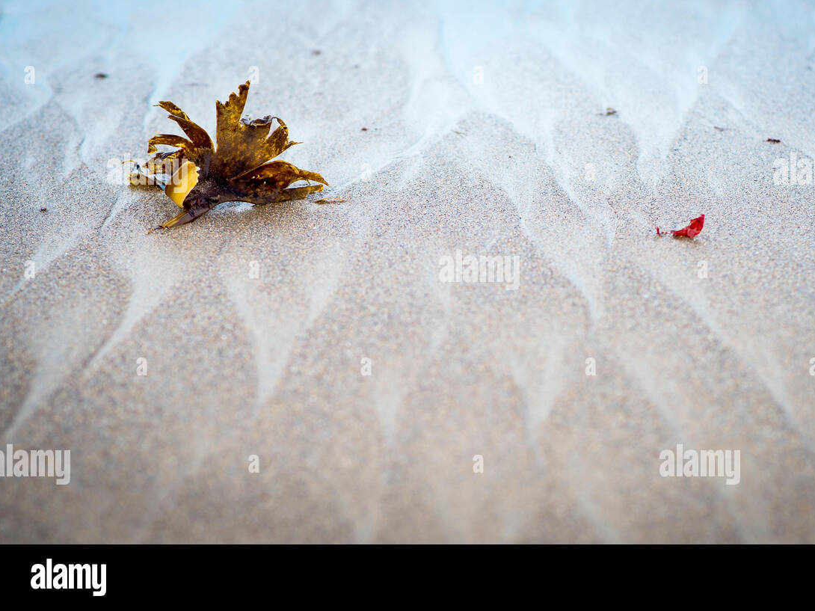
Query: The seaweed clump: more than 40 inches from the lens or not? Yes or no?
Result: No.
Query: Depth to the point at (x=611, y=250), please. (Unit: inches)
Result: 17.6 inches.
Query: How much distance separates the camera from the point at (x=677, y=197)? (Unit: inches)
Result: 19.6 inches.
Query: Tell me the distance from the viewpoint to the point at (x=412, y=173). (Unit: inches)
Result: 20.7 inches.
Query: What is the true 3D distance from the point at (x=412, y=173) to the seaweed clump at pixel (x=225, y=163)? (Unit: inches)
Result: 5.2 inches.
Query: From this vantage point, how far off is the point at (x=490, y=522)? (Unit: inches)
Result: 12.8 inches.
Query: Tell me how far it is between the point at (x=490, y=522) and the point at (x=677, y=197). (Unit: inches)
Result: 11.1 inches.
